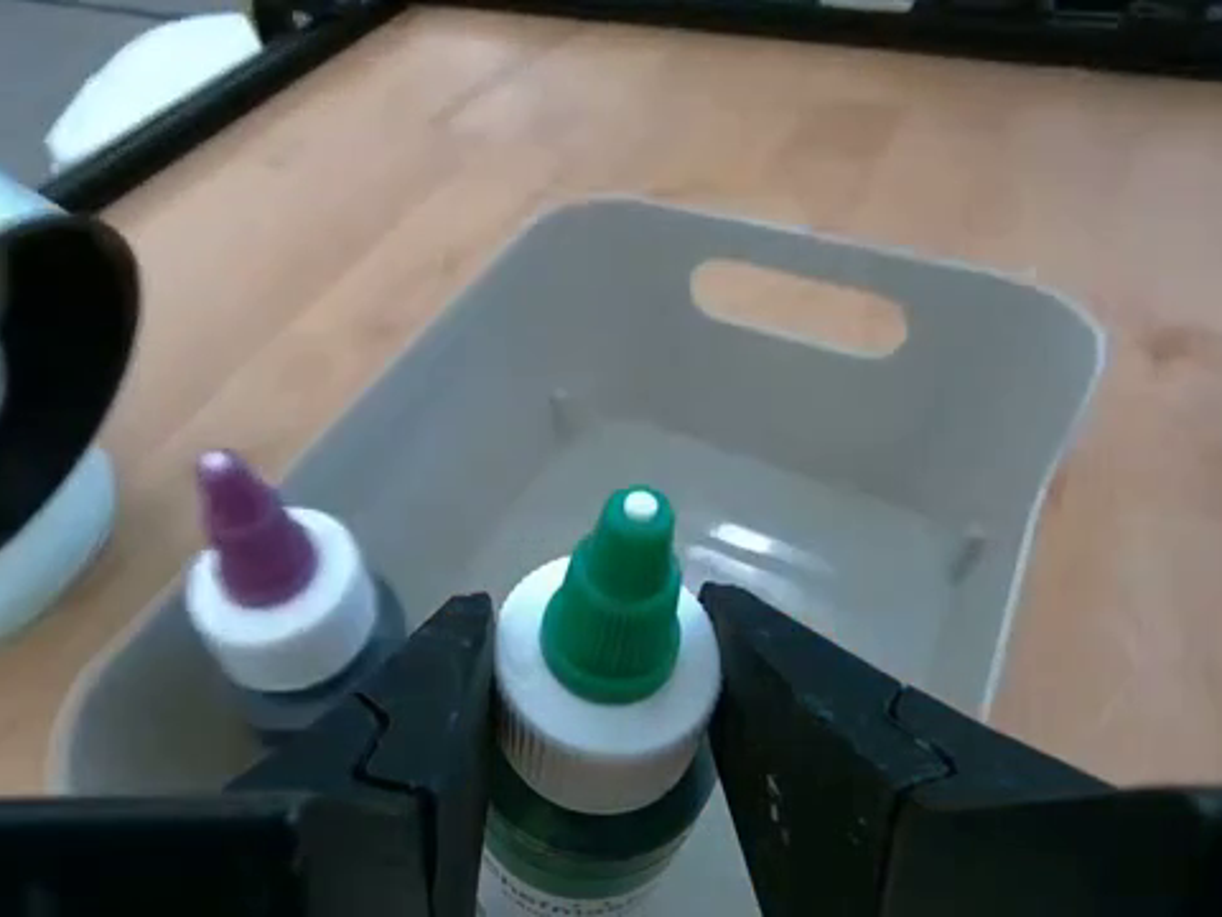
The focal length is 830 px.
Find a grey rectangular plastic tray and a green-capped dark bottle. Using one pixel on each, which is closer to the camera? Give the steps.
Grey rectangular plastic tray: at (1017, 383), depth ≈ 18.9 cm
Green-capped dark bottle: at (602, 668), depth ≈ 8.4 cm
Comparison: 8.4 < 18.9
Answer: green-capped dark bottle
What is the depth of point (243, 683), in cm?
13.0
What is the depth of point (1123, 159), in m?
0.36
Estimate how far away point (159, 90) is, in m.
1.11
